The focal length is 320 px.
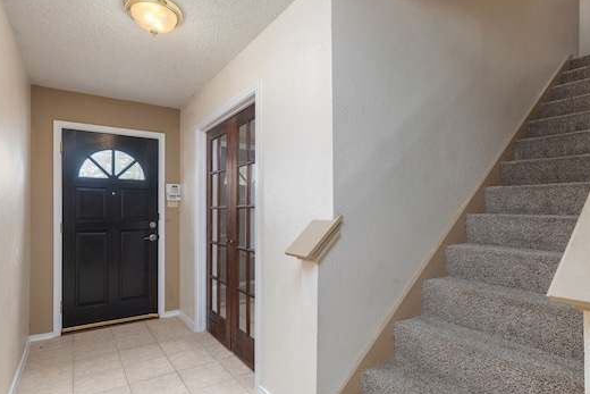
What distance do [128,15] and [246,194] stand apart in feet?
4.58

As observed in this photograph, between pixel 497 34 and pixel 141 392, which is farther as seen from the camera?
pixel 497 34

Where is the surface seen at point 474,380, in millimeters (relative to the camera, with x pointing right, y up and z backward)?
(798, -824, -1434)

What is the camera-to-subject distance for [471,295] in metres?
1.70

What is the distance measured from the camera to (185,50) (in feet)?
7.99

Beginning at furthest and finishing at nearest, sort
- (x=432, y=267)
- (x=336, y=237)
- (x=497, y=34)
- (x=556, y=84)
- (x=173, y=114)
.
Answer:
(x=173, y=114)
(x=556, y=84)
(x=497, y=34)
(x=432, y=267)
(x=336, y=237)

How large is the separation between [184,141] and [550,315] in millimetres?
3409

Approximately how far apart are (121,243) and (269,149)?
2.23 m

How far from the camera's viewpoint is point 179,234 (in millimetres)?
3623

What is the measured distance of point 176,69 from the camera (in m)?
2.74

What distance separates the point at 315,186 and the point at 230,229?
1.24 metres

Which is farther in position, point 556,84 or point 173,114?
point 173,114

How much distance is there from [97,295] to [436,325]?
10.5 feet

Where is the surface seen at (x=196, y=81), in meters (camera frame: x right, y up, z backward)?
(-0.93, 1.08, -2.97)

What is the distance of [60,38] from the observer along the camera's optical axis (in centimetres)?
217

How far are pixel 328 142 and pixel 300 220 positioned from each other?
48 centimetres

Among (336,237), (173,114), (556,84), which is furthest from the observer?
(173,114)

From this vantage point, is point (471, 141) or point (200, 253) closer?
point (471, 141)

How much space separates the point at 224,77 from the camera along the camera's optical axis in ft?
8.94

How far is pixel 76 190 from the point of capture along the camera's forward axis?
309 centimetres

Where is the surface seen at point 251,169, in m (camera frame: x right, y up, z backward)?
(-0.35, 0.21, -2.47)

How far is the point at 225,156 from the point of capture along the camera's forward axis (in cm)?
287

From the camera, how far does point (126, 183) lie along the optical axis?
3350mm
